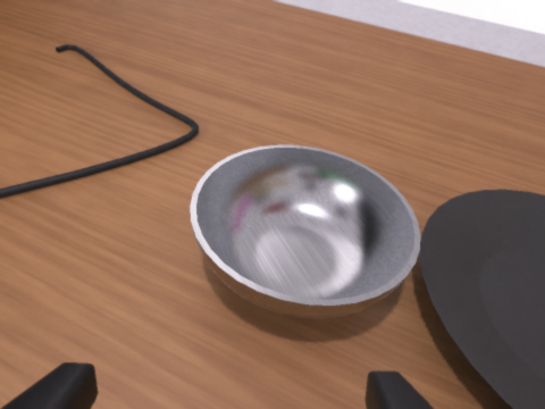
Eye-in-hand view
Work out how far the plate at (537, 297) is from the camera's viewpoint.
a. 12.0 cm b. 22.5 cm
b

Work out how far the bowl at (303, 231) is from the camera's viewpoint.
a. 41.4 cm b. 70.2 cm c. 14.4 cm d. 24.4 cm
d

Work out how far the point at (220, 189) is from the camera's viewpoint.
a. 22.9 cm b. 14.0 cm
a

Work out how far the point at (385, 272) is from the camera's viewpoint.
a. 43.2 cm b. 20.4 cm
b

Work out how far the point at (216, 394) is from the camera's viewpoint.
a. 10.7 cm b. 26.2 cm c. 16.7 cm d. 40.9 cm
c

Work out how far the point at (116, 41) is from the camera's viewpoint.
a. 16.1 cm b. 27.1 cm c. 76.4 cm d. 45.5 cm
d

